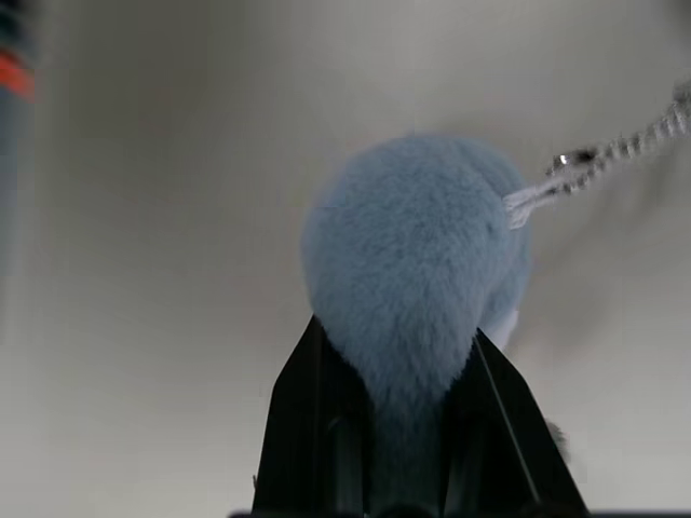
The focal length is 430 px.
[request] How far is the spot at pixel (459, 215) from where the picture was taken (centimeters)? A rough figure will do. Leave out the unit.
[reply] 7
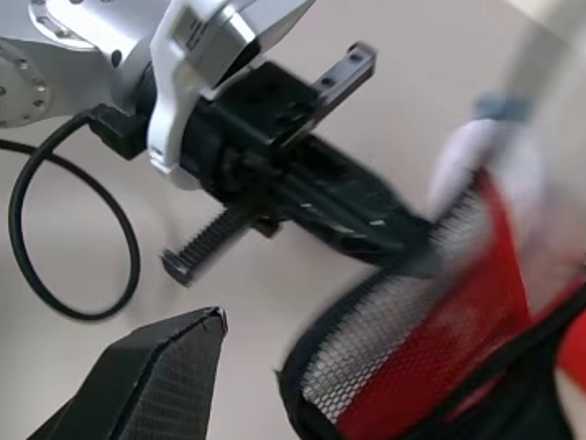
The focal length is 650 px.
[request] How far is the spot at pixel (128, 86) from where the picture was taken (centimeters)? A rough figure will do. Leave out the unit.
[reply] 28
